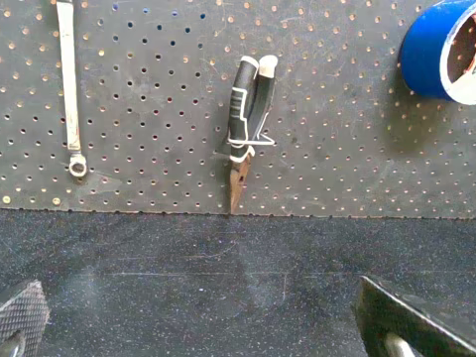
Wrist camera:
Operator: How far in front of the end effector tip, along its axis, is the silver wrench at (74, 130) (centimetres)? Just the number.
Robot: 22.6
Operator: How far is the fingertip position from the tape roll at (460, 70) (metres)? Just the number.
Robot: 0.385
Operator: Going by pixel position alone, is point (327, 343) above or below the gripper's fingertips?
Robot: Below
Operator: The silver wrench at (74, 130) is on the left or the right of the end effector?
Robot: left
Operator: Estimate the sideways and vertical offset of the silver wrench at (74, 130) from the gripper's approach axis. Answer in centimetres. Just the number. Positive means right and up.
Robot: (-13.1, -2.4)
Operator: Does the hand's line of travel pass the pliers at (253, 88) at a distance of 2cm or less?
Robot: No
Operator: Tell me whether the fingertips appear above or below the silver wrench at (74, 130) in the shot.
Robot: Below
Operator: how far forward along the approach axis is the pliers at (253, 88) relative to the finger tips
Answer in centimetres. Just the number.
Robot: 25.6
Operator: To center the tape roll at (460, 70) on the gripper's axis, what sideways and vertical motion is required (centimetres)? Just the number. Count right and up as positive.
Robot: (25.5, 2.8)
